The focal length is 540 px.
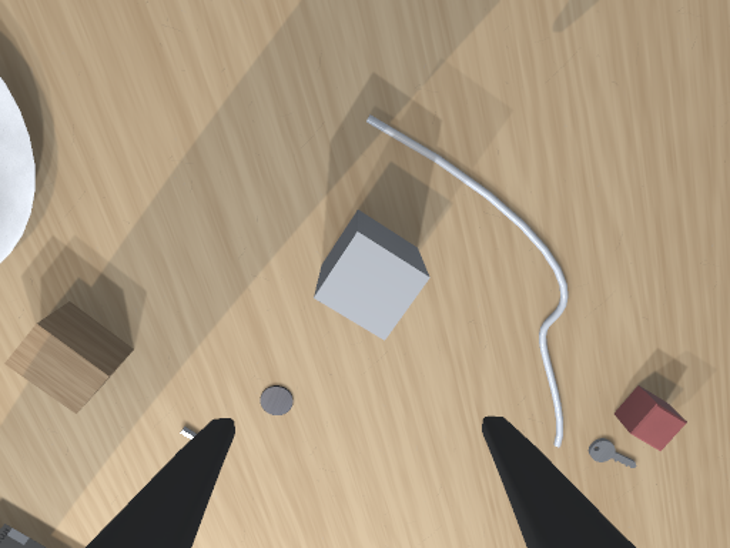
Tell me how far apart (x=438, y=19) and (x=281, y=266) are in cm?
17.8

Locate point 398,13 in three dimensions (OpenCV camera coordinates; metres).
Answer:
(0.019, -0.150, 0.310)

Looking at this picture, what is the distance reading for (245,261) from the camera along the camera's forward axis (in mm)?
353

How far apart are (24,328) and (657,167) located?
430 millimetres

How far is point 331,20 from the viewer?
1.018ft

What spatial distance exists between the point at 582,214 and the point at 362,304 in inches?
6.31

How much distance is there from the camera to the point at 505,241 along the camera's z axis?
1.150 ft

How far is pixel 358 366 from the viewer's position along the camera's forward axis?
14.81 inches

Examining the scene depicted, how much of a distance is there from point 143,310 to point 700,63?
383mm

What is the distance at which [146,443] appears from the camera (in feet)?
1.289

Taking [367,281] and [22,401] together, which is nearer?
[367,281]

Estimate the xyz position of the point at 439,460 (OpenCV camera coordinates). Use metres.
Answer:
(0.056, 0.139, 0.400)

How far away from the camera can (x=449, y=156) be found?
1.095 ft

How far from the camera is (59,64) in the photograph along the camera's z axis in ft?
1.036

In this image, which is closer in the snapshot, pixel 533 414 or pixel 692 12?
pixel 692 12

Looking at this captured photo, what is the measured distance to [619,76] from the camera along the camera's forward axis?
1.053 feet
